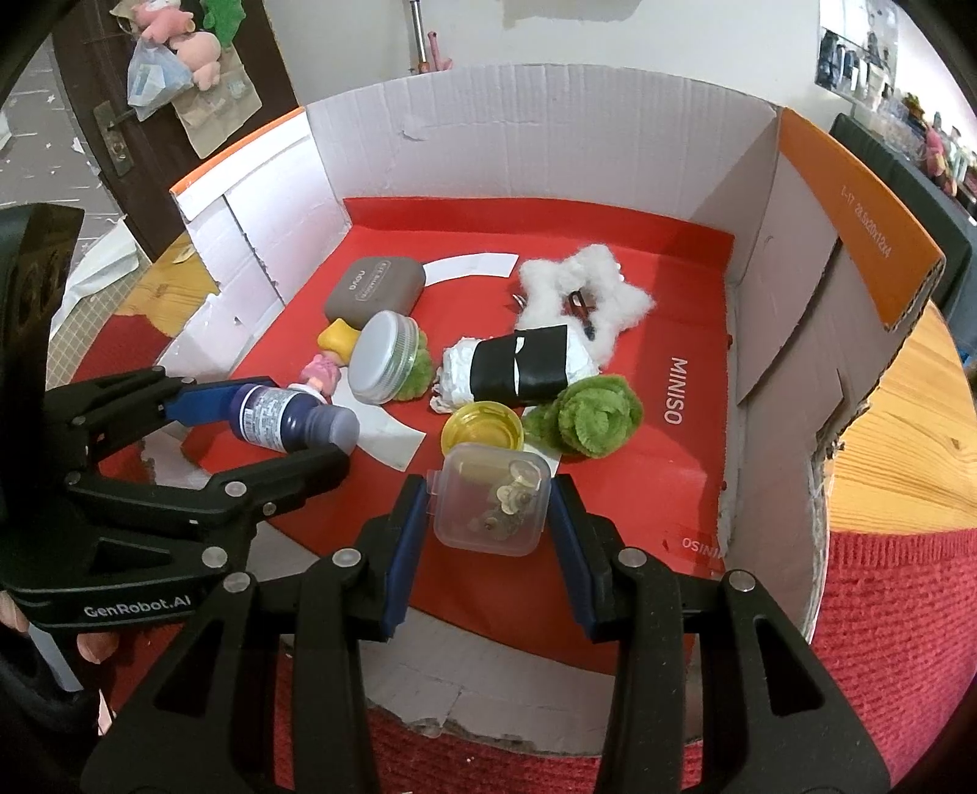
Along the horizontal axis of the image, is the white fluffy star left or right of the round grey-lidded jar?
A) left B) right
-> B)
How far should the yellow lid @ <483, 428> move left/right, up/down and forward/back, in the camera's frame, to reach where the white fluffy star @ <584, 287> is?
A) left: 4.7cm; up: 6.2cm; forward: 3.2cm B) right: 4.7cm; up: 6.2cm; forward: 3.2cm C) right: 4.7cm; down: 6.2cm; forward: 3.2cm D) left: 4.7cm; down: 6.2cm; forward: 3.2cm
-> B)
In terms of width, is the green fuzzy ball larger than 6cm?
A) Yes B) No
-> B)
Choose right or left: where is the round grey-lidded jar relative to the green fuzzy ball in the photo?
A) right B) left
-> B)
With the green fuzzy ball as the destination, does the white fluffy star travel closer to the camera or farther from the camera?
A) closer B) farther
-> A)
